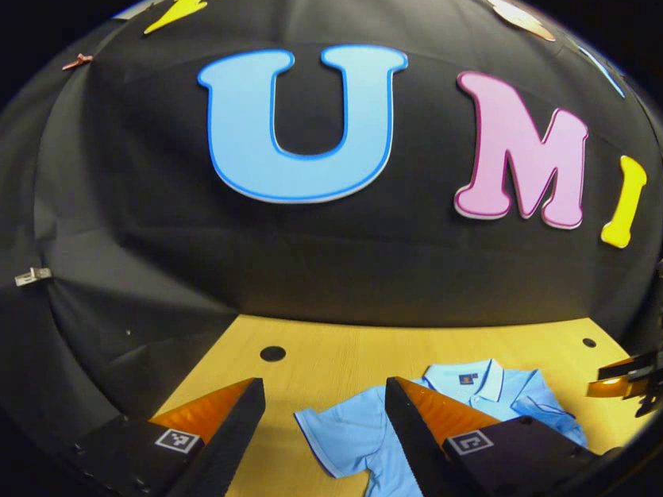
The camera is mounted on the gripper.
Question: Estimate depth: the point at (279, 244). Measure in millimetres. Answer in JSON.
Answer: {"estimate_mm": 442}

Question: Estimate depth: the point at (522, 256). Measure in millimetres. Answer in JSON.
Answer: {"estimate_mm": 419}

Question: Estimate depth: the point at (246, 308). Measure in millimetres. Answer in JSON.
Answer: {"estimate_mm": 561}

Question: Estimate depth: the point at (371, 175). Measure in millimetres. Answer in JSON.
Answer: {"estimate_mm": 366}

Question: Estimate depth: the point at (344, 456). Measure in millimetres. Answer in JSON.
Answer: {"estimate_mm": 224}

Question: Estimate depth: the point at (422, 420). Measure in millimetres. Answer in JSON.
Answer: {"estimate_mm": 83}

